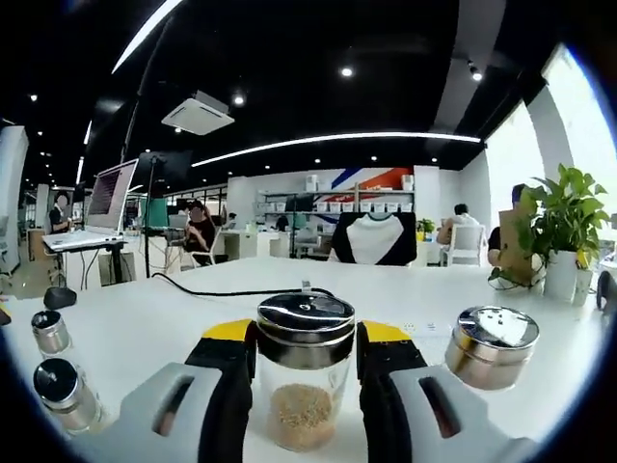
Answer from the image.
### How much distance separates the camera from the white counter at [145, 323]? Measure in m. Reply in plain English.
Looks like 0.23 meters.

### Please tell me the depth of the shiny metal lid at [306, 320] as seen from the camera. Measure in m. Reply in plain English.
0.09 meters or so.

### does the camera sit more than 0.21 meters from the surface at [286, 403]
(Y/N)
N

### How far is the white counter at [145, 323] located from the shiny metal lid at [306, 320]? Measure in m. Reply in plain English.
Just about 0.32 meters.

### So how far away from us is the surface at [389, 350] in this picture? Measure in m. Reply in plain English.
Around 0.07 meters.

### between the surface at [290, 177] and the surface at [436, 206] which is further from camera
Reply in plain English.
I'd go with the surface at [290, 177].

